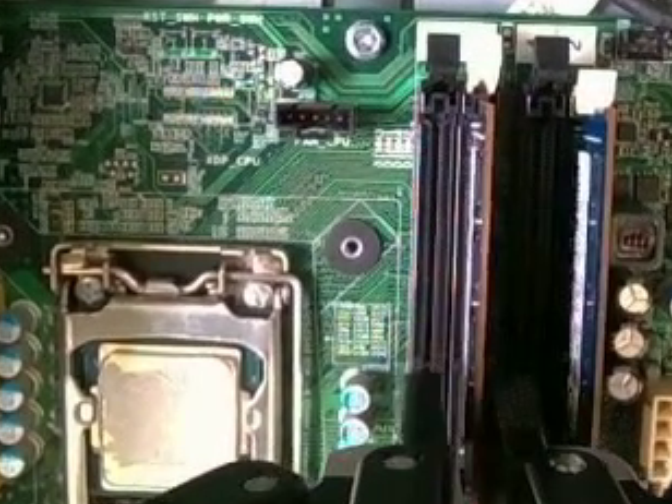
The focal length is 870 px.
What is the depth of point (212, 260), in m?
0.18
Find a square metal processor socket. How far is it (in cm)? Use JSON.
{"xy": [169, 396], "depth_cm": 18.3}
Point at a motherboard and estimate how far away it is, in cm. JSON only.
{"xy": [42, 258], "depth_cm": 18.4}
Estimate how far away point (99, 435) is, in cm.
18.4
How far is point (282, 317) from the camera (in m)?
0.18
